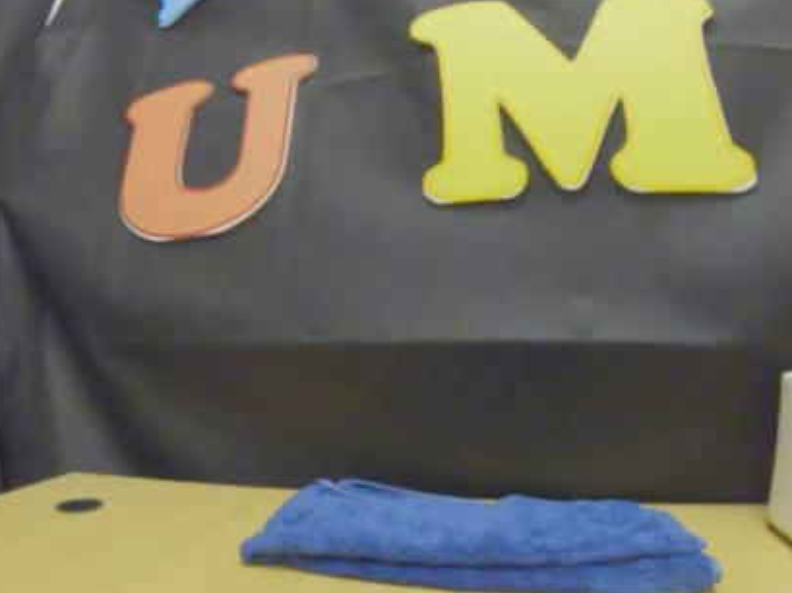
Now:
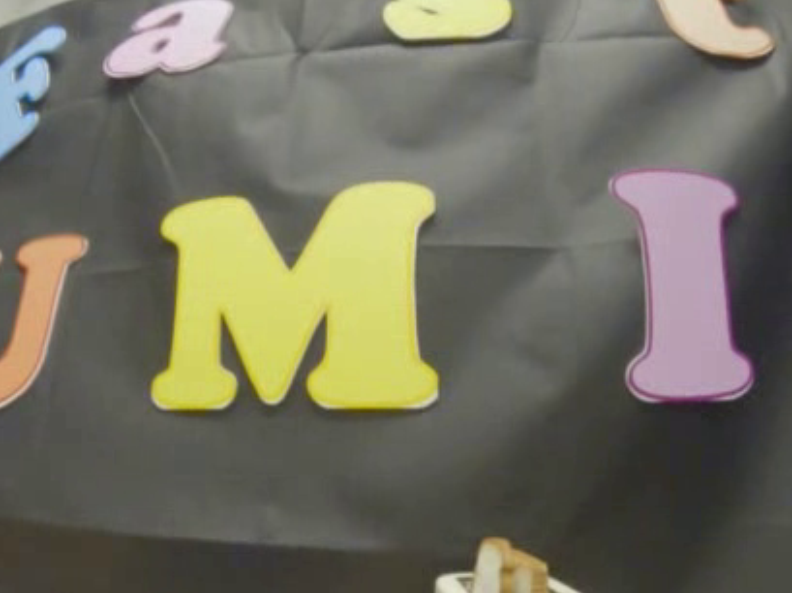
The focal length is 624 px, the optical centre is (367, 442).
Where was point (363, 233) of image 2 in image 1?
[644, 28]
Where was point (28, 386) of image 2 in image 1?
[266, 199]
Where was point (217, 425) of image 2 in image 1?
[508, 217]
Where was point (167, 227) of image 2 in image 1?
[417, 31]
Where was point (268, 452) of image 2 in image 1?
[571, 243]
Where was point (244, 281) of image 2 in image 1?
[520, 73]
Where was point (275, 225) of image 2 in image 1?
[543, 23]
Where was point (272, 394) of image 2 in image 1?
[571, 179]
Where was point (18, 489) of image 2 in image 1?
[264, 313]
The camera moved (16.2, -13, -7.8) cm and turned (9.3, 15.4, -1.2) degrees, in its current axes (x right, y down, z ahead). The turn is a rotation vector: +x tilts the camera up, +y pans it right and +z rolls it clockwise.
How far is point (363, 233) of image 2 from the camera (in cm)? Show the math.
Match in image 1: (644, 28)
Lens distortion: too large to triangulate
Depth by eye ≈ 69.9 cm
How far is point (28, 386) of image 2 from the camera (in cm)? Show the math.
Match in image 1: (266, 199)
Lens distortion: too large to triangulate
Depth by eye ≈ 75.1 cm
